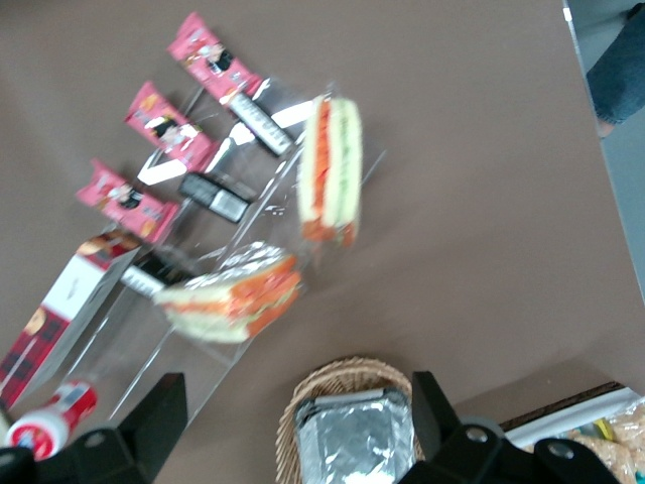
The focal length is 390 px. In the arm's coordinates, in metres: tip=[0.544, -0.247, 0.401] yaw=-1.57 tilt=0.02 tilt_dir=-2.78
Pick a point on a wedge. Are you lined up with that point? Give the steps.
Wedge: at (331, 166)
Going straight down, the gripper lands at: (319, 236)
Offset right in the picture ≈ 0.016 m
Offset up in the picture ≈ 0.090 m
Picture right, in the arm's axes = (cos(yaw), sin(yaw)) = (cos(-1.57), sin(-1.57)) = (0.001, -1.000)
Picture up, in the arm's axes = (-sin(yaw), cos(yaw)) = (1.000, 0.001)
Move = offset right × picture right + offset up × picture up = 0.016 × (0.001, -1.000) + 0.090 × (1.000, 0.001) = (0.090, -0.016) m
Goal = tip + move = (0.544, -0.247) + (0.090, -0.016) = (0.634, -0.263) m
Distance to move = √(0.090² + (-0.016)²) = 0.091 m
Lined up (within 0.02 m)? 0.091 ≥ 0.02, so no
